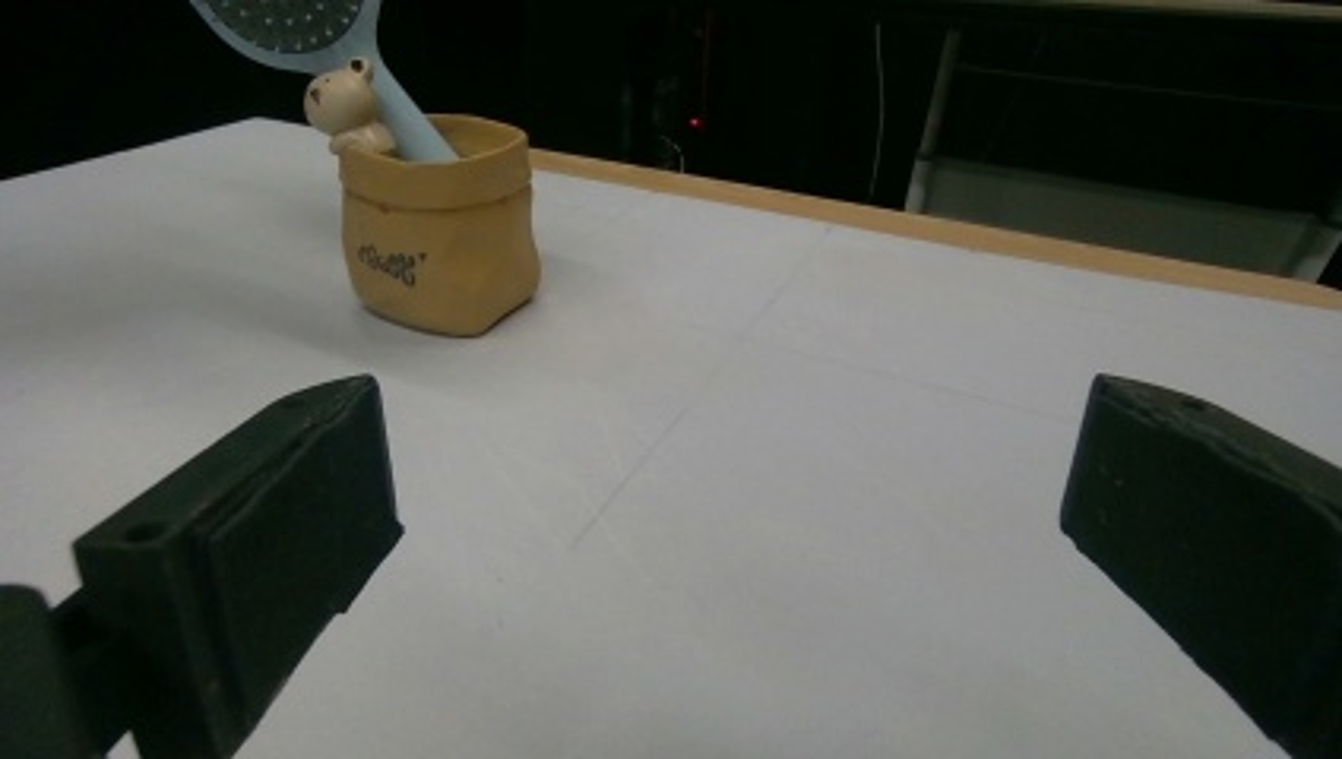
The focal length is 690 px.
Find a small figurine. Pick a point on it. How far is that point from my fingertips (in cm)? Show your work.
Where the fingertips would meet: at (724, 419), depth ≈ 11.2 cm
Small figurine: at (343, 99), depth ≈ 25.9 cm
Ahead = object depth - fingertip depth = 25.9 - 11.2 = 14.7 cm
Right of the fingertips ≈ -13.3 cm
Down from the fingertips ≈ -11.3 cm
Straight-line distance = √(ahead² + right² + down²) = √(14.7² + (-13.3)² + (-11.3)²) = 22.8 cm
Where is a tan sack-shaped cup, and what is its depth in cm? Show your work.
Pixel: (441, 245)
Edge pixels: (342, 237), (528, 218)
Apparent size = √((528 - 342)² + (237 - 218)²) = 187 px
Physical size ≈ 7.8 cm
Distance from the camera = focal length · physical size / apparent size = 690 · 7.8 / 187 = 28.8 cm
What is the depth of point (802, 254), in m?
0.375
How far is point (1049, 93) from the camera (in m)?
1.422
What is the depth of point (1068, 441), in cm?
24.4
